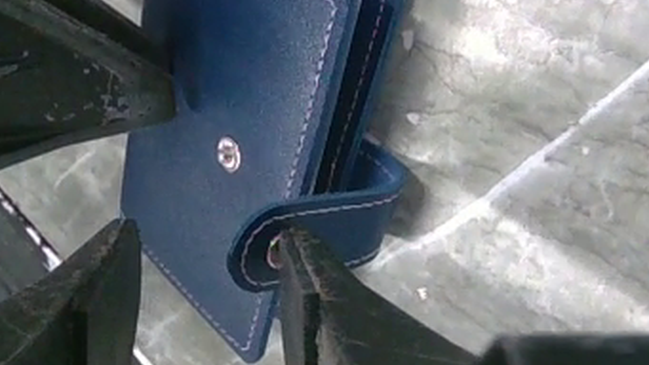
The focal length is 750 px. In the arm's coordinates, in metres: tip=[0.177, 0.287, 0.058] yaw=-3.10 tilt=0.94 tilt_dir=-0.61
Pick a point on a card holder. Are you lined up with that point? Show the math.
Card holder: at (273, 19)
Spot straight below the gripper: (307, 191)
Gap right in the image ≈ -0.012 m
Gap up in the image ≈ 0.037 m
Image right, in the arm's axes = (cos(yaw), sin(yaw)) = (cos(-3.10), sin(-3.10)) = (-0.999, -0.042)
Image up, in the arm's axes = (-sin(yaw), cos(yaw)) = (0.042, -0.999)
Move = gap right × image right + gap up × image up = -0.012 × (-0.999, -0.042) + 0.037 × (0.042, -0.999) = (0.014, -0.036) m
New position = tip + move = (0.177, 0.287) + (0.014, -0.036) = (0.191, 0.251) m
Distance to move = √(0.014² + (-0.036)²) = 0.039 m
Lined up (within 0.02 m)? 0.039 ≥ 0.02, so no
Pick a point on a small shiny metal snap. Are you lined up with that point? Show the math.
Small shiny metal snap: at (227, 149)
Spot straight below the gripper: (307, 191)
Gap right in the image ≈ -0.029 m
Gap up in the image ≈ 0.001 m
Image right, in the arm's axes = (cos(yaw), sin(yaw)) = (cos(-3.10), sin(-3.10)) = (-0.999, -0.042)
Image up, in the arm's axes = (-sin(yaw), cos(yaw)) = (0.042, -0.999)
Move = gap right × image right + gap up × image up = -0.029 × (-0.999, -0.042) + 0.001 × (0.042, -0.999) = (0.029, 0.000) m
New position = tip + move = (0.177, 0.287) + (0.029, 0.000) = (0.206, 0.287) m
Distance to move = √(0.029² + 0.000²) = 0.029 m
Lined up (within 0.02 m)? 0.029 ≥ 0.02, so no
